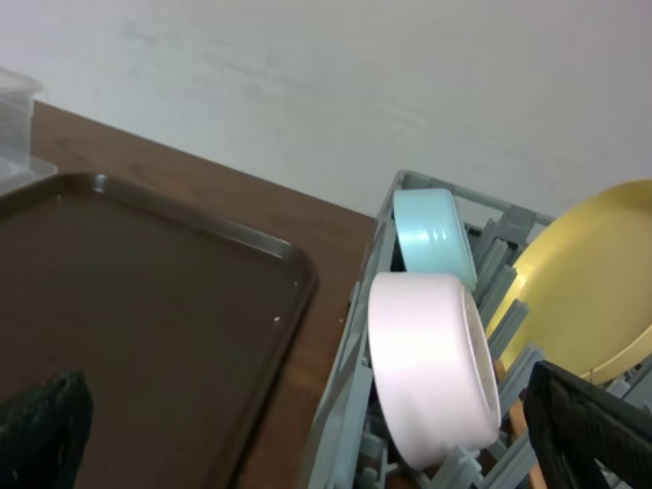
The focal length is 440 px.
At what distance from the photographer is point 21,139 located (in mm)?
423

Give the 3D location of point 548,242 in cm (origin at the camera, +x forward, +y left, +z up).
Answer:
(40.7, -19.9, 0.2)

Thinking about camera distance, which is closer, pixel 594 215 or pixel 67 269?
pixel 67 269

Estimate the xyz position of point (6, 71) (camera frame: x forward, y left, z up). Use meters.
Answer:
(0.420, 0.323, 0.175)

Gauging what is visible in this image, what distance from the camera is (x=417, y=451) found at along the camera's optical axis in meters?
0.23

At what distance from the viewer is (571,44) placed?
500mm

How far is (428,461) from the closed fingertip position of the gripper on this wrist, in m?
0.17

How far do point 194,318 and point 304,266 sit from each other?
0.14 meters

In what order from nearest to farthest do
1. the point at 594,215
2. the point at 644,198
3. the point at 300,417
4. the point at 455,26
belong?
the point at 300,417, the point at 644,198, the point at 594,215, the point at 455,26

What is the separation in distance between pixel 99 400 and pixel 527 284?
0.35 meters

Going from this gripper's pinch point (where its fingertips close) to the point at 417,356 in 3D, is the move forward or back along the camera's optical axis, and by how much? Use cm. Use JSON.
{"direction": "forward", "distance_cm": 13.3}

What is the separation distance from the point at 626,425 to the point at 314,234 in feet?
1.55

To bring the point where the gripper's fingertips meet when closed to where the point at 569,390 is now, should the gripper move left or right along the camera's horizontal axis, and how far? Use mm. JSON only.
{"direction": "right", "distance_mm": 50}

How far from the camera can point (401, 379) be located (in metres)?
0.23

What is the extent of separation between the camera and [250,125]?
604mm

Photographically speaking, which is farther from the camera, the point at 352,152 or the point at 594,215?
the point at 352,152

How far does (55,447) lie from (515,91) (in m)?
0.57

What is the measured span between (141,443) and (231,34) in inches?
19.52

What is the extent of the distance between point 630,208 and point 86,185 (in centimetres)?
51.4

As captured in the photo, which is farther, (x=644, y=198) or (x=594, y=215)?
(x=594, y=215)

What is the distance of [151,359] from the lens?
0.993ft

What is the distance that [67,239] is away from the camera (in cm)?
38.5

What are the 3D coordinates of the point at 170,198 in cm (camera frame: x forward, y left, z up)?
(47.9, 17.3, 5.1)

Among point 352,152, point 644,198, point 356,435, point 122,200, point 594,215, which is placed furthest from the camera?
point 352,152

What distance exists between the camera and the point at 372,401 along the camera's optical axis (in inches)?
9.10

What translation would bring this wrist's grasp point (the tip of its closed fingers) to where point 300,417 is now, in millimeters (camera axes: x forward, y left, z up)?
(206, 11, -84)

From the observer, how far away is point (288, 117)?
1.933ft
